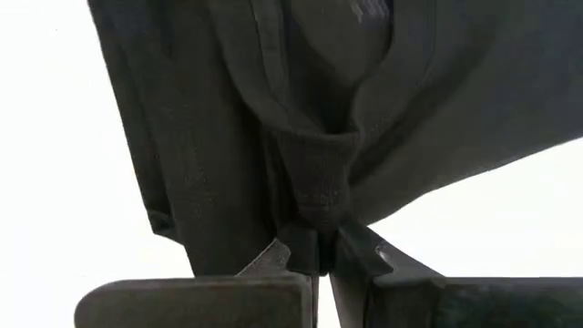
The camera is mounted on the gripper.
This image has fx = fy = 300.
measured depth of the surface at (161, 303) = 1.4in
farther of the surface at (293, 271) and the surface at (490, 257) = the surface at (490, 257)
the surface at (1, 201) vs the surface at (291, 269) farther = the surface at (1, 201)
the surface at (506, 251) observed depth = 7.7in
the surface at (518, 288) depth value = 1.4in
